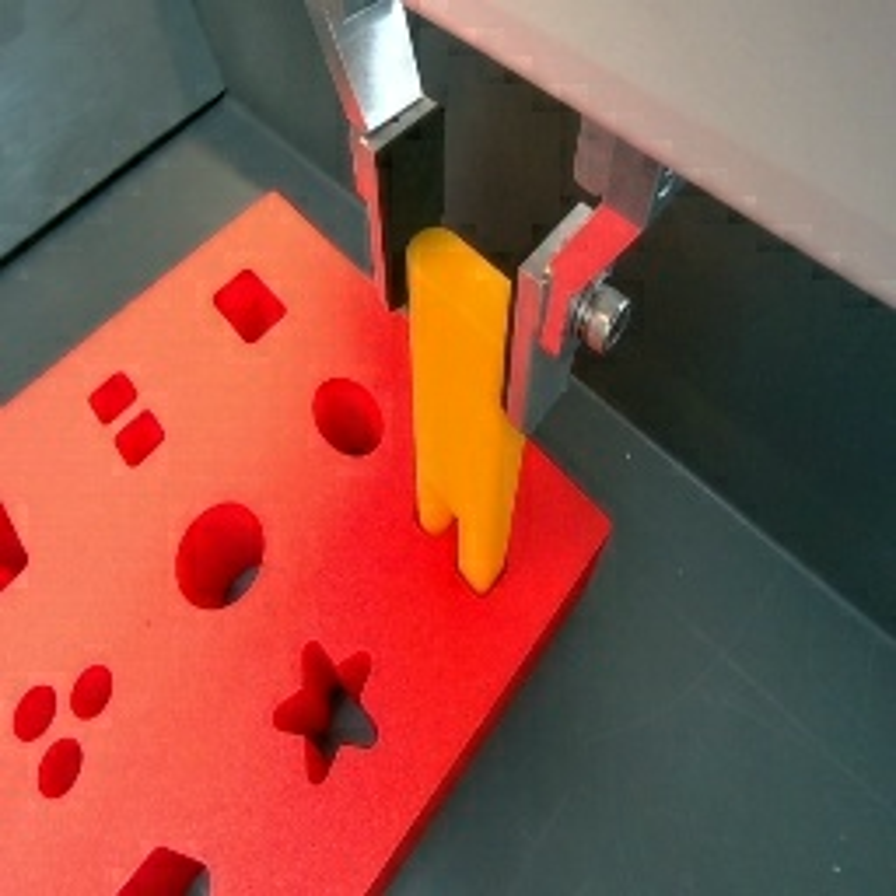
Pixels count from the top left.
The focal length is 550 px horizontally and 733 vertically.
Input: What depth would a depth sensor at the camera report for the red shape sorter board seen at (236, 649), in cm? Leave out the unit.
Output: 20.9
